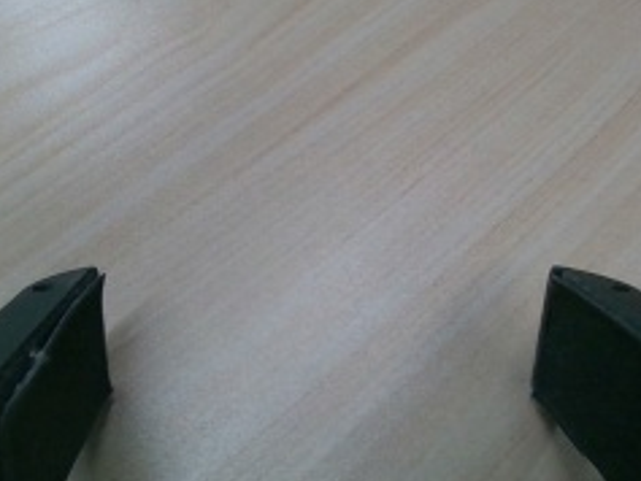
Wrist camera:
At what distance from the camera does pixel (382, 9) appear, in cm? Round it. 16 cm.
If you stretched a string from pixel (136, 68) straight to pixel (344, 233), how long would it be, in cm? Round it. 7 cm.
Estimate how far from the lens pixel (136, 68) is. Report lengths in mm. 143 mm.
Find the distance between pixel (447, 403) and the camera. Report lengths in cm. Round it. 11 cm.
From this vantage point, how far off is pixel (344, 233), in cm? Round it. 13 cm.
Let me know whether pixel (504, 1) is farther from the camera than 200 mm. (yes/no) No.
